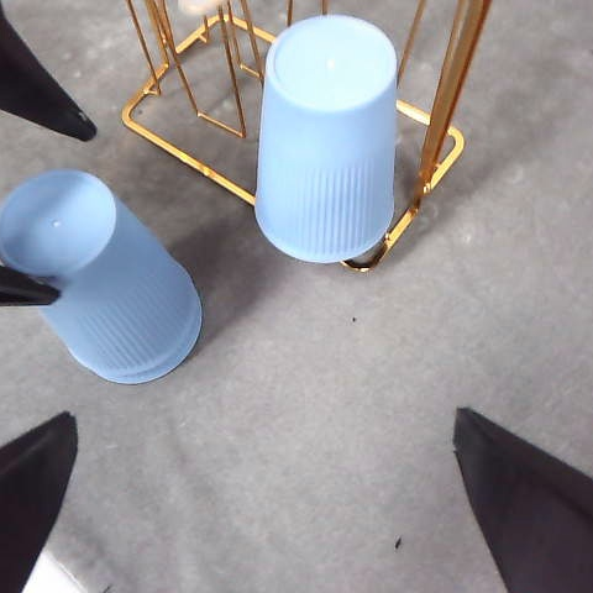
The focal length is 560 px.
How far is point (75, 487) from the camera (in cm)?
32.5
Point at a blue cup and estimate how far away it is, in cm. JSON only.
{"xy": [125, 315], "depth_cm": 27.8}
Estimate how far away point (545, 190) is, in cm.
37.1
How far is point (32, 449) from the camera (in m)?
0.103
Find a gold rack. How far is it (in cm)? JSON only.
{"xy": [455, 58], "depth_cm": 25.9}
